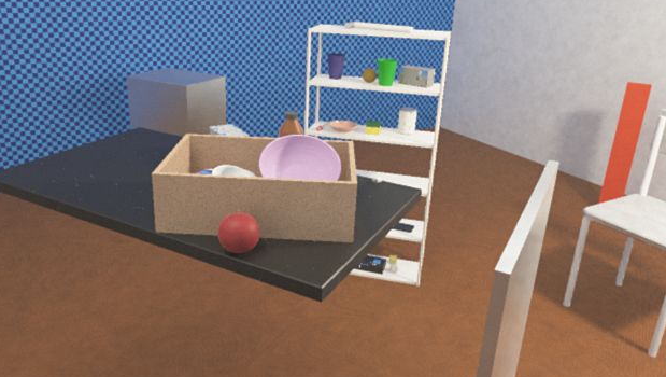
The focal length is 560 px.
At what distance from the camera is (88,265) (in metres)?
2.636

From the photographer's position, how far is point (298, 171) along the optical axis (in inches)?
46.62

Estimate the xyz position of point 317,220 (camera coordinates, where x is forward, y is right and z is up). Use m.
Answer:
(1.055, -0.029, -0.060)

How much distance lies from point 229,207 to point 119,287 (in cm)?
167.9

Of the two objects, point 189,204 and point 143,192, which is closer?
point 189,204

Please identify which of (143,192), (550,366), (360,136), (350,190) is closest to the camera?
(350,190)

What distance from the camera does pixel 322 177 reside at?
1.178 metres

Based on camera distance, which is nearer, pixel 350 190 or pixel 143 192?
pixel 350 190

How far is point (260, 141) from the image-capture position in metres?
1.258

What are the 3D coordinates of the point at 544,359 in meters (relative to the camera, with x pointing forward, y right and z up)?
(2.215, 0.805, -0.651)

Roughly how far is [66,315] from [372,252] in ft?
4.838

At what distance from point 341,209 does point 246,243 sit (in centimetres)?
18.9

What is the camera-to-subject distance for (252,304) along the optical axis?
242.6cm

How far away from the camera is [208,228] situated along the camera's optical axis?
1063 millimetres

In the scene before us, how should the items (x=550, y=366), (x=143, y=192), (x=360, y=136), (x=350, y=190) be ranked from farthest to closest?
(x=360, y=136) → (x=550, y=366) → (x=143, y=192) → (x=350, y=190)

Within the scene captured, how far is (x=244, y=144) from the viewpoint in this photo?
1.261 metres

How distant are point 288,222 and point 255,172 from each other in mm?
268

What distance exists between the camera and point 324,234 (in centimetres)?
106.6

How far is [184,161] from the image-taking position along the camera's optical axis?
1.218 metres

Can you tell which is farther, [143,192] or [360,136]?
[360,136]

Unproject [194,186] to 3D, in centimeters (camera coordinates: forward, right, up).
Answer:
(103.1, -25.9, 0.3)

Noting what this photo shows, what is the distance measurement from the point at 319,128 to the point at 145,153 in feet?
3.688

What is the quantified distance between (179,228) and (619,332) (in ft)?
6.762
